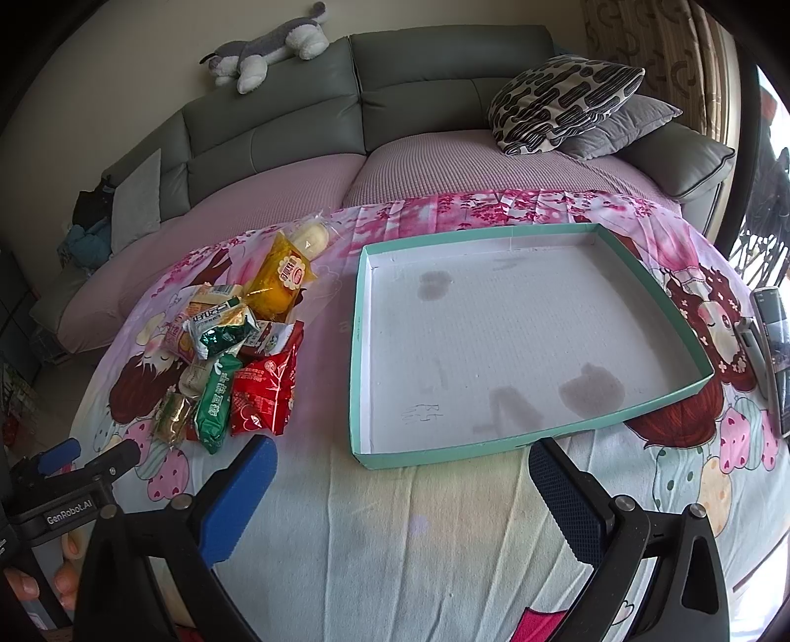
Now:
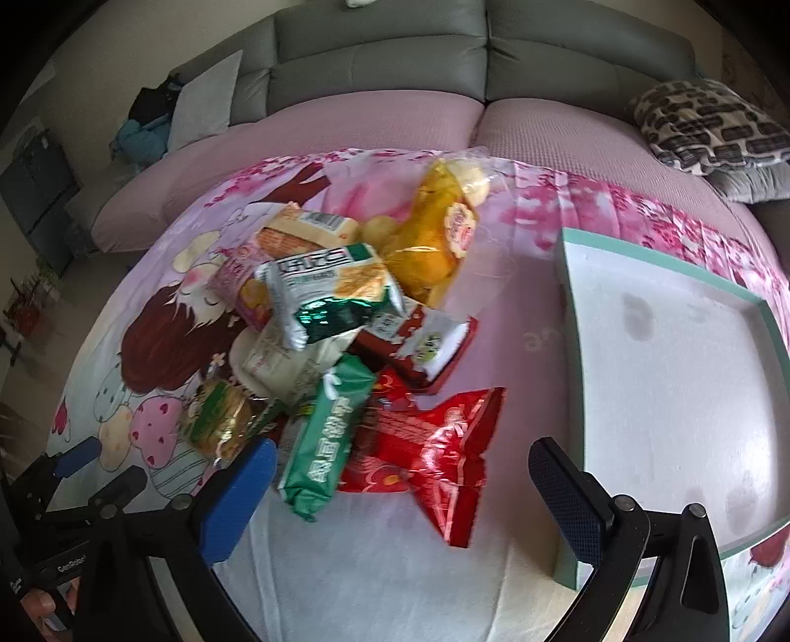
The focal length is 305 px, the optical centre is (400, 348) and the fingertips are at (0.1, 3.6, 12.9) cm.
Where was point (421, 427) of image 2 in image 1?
[251, 371]
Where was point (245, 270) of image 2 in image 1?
[180, 329]
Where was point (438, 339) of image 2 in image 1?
[276, 336]
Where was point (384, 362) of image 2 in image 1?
[252, 357]
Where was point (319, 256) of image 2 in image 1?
[213, 309]
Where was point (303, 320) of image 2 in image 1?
[204, 341]
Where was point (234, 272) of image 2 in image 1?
[174, 333]
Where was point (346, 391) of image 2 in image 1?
[226, 370]
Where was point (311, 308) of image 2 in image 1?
[207, 334]
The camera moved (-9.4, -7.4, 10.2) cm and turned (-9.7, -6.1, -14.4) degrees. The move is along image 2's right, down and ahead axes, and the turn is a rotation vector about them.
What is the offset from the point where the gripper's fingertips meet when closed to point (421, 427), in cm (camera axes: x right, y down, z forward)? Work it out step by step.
In image 1: (251, 371)
Lens distortion: small
With the camera's turn undone = (251, 371) rotated by (9.7, 6.1, 14.4) degrees = (293, 287)
Disparity in y = 287 − 427 = -140 px
Pixels from centre = 287 − 348 = -61 px
Depth = (focal length × move down − pixels from centre × move ahead) / disparity = (305 × (-7.4) − (-61) × 10.2) / (-140) = (-2257 − (-622.2)) / (-140) = -1634.8 / (-140) = 11.7 cm
Right of the camera = (x − centre x) × depth / focal length = (421 − 400) × 11.7 / 305 = 0.8 cm
Down from the camera = (y − centre y) × depth / focal length = (427 − 348) × 11.7 / 305 = 3.0 cm
From the fingertips = (right, down, depth) − fingertips = (0.8, 3.0, 11.7) − (0.1, 3.6, 12.9) = (0.7, -0.6, -1.2) cm
Would closing now pinch that exact spot? yes
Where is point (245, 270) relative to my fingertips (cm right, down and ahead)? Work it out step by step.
In image 1: (180, 329)
Lens distortion: too large to triangulate
Depth ≈ 19.8 cm
Right of the camera ≈ -11.4 cm
Down from the camera ≈ -5.8 cm
From the fingertips = (right, down, depth) − fingertips = (-11.4, -5.8, 19.8) − (0.1, 3.6, 12.9) = (-11.5, -9.4, 6.9) cm
Would closing now pinch that exact spot? no
